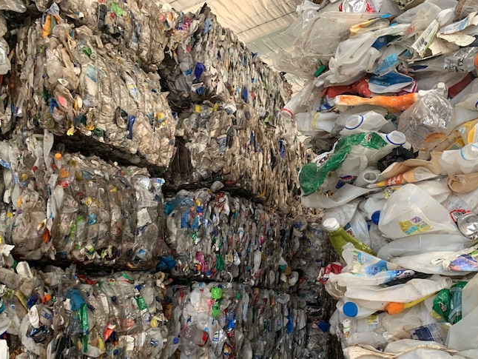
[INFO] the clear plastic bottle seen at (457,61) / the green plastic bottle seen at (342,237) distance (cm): 55
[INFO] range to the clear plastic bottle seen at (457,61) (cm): 157
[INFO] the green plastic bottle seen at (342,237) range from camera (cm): 166
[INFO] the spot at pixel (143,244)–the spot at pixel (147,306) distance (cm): 17
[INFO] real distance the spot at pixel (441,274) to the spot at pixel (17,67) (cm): 113
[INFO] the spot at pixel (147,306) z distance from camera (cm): 167
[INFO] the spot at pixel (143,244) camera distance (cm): 168
